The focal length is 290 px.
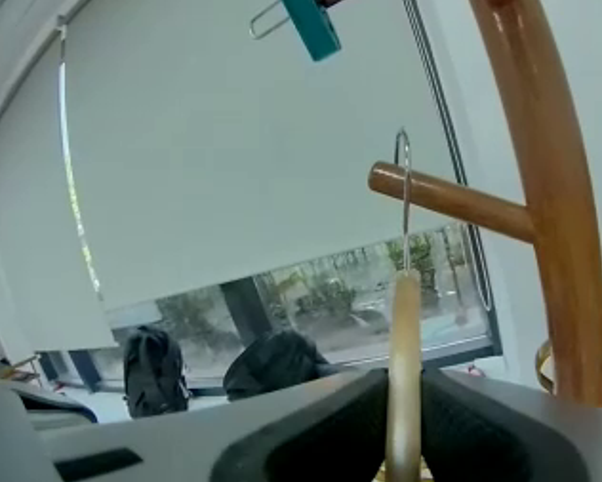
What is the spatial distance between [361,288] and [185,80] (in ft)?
3.48

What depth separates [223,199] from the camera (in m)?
1.06

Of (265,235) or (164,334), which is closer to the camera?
(265,235)

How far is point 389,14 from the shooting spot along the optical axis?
2.336 ft

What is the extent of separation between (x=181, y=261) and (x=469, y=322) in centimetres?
117.2

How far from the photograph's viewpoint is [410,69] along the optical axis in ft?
2.37

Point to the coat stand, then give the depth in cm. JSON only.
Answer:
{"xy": [547, 143], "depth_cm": 8.5}

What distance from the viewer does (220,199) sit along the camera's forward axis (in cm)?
106.6

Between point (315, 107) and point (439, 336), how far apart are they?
955 millimetres

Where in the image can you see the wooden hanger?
(402,362)

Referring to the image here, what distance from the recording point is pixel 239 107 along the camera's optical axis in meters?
0.97

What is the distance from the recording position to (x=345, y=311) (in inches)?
47.91

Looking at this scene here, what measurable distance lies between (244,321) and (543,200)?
1162 millimetres

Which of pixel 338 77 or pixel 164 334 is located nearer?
pixel 338 77

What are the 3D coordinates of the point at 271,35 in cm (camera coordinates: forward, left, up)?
(88.1, 14.1, 68.1)

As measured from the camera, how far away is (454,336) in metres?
0.98

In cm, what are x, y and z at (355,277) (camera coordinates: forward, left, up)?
(116.4, -21.5, -14.9)

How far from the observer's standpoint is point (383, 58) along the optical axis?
747 mm

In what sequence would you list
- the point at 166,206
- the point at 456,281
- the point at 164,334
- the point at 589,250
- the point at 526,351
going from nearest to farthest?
the point at 589,250 → the point at 526,351 → the point at 456,281 → the point at 166,206 → the point at 164,334
